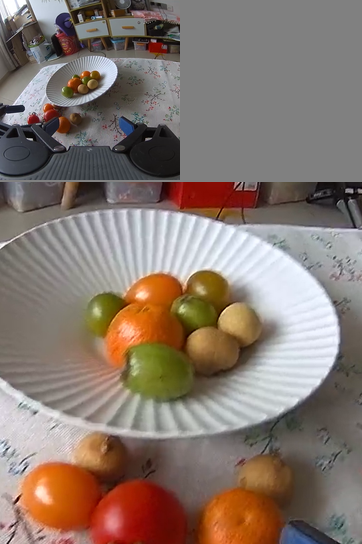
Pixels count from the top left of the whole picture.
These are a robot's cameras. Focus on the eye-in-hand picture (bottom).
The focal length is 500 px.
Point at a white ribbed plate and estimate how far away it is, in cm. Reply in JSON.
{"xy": [30, 323], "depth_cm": 27.6}
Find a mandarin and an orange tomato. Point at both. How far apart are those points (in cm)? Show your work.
Mandarin: pixel (239, 529), depth ≈ 18.7 cm
Orange tomato: pixel (60, 494), depth ≈ 20.1 cm
Difference across the image ≈ 7.2 cm
Depth difference = 20.1 - 18.7 = 1.4 cm
Distance = √(difference across the image² + depth difference²) = √(7.2² + 1.4²) = 7.3 cm
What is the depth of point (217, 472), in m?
0.237
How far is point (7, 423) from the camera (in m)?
0.252
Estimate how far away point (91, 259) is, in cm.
32.1
